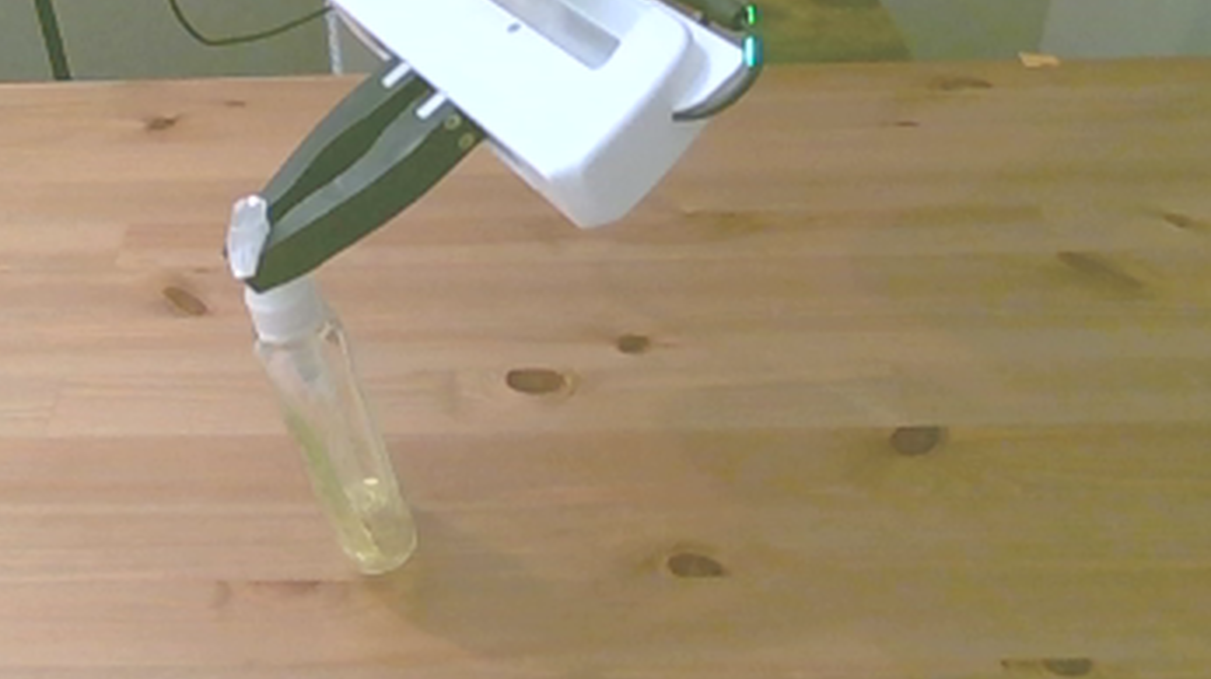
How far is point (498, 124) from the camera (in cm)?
48.0
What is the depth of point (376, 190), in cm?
51.5
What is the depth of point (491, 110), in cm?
48.5
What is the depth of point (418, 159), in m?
0.514
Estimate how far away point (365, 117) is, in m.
0.528
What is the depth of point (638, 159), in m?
0.461
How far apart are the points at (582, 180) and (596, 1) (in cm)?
7.7
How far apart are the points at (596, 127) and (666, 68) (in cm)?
3.1
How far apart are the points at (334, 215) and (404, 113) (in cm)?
4.6
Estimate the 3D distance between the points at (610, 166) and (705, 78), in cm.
4.5
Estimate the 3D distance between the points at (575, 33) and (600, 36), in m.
0.011
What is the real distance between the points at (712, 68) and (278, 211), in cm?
17.5
